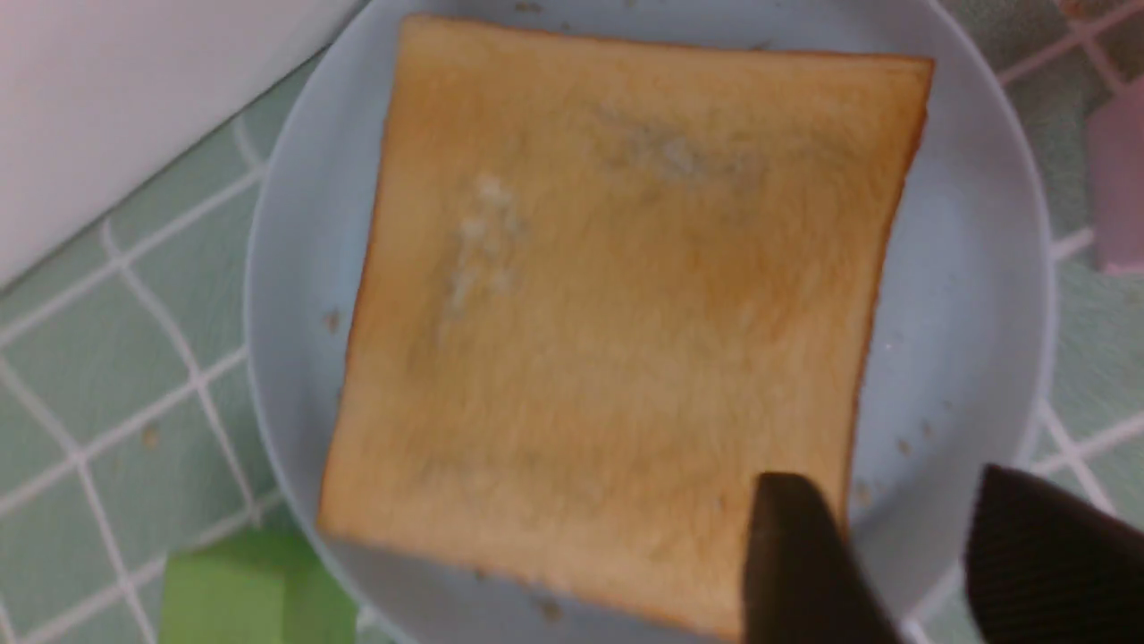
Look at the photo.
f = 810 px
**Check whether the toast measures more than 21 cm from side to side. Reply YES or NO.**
NO

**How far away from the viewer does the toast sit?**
Roughly 16.8 cm

